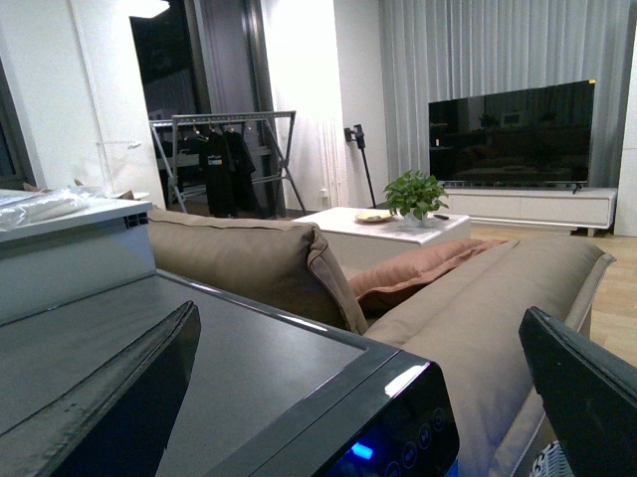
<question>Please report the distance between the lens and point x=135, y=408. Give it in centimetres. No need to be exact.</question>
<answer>7 centimetres from the camera.</answer>
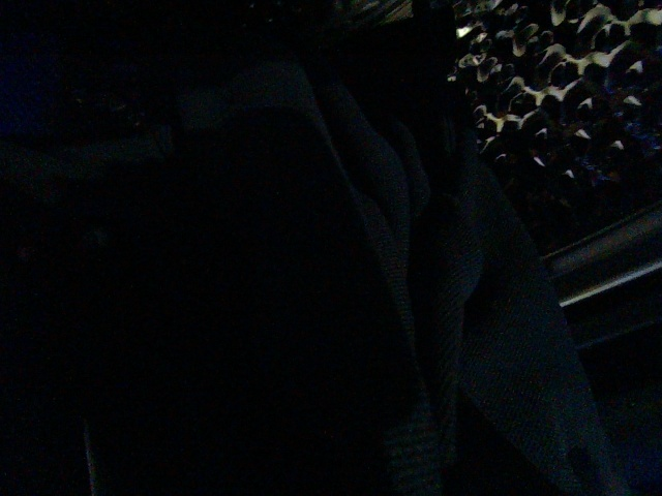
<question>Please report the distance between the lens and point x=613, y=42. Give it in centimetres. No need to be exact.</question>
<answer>26 centimetres from the camera.</answer>
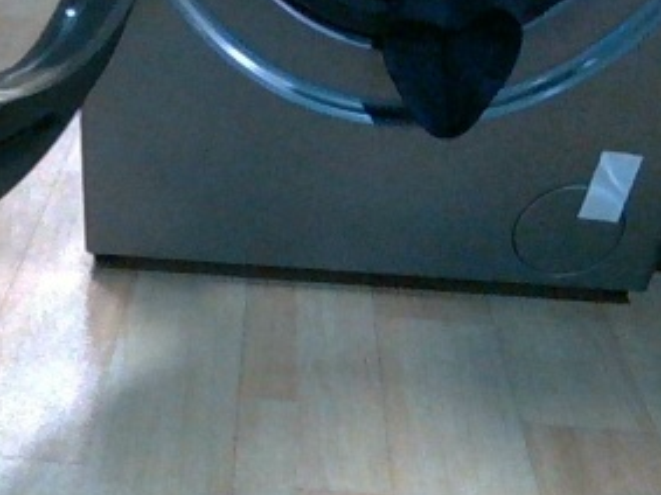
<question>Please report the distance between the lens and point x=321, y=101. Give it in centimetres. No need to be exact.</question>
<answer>92 centimetres from the camera.</answer>
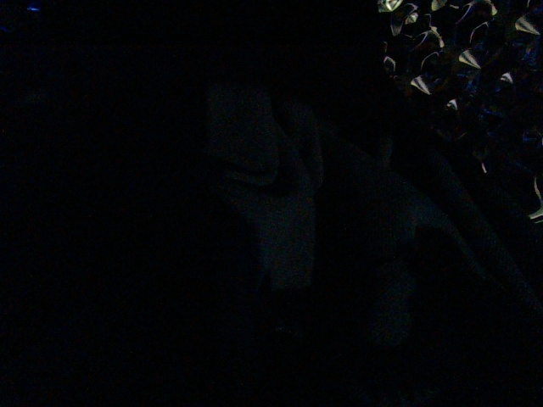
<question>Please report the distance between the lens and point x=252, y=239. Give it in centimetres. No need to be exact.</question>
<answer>8 centimetres from the camera.</answer>
